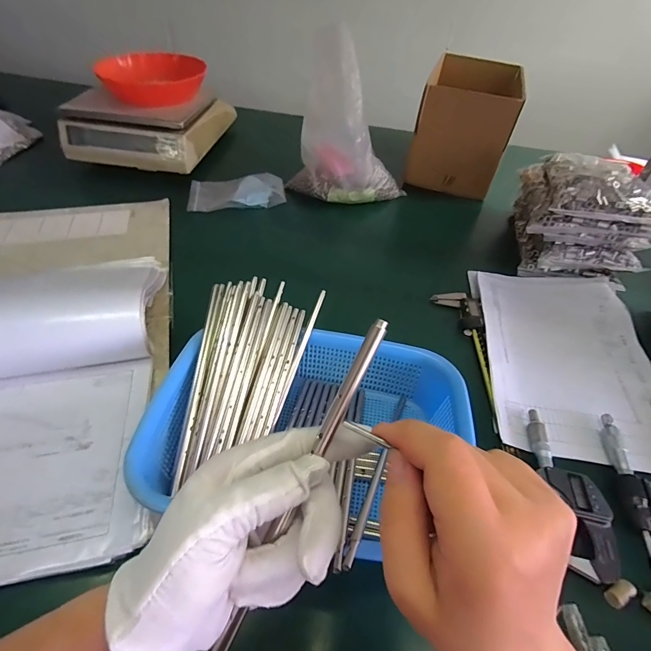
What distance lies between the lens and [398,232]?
0.781 metres

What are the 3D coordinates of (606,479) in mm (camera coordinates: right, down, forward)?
(283, 155, 391)

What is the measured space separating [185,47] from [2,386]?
1753 millimetres

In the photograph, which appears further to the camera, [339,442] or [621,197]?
[621,197]

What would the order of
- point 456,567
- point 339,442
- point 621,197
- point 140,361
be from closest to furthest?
point 456,567 < point 339,442 < point 140,361 < point 621,197

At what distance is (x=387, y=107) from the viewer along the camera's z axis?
1.736m

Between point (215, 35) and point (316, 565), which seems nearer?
point (316, 565)

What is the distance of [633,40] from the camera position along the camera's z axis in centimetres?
85.1

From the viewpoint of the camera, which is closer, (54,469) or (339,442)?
(339,442)

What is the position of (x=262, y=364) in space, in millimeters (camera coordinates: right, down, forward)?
(-65, 40, 403)

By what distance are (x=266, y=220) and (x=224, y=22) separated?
4.657 ft

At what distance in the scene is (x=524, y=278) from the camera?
1.985 feet

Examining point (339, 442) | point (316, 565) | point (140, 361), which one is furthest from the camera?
point (140, 361)

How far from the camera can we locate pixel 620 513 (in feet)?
1.194

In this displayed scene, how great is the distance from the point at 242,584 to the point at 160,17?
203.3 centimetres

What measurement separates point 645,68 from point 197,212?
3.251ft

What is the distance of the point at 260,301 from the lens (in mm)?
428

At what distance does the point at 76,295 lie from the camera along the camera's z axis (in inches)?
18.84

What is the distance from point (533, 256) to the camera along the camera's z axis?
629 mm

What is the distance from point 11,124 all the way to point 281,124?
0.598 meters

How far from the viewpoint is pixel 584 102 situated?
37.66 inches

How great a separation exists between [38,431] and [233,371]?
0.208 m

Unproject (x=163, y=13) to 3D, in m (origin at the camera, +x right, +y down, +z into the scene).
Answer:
(-0.645, -1.246, 1.549)
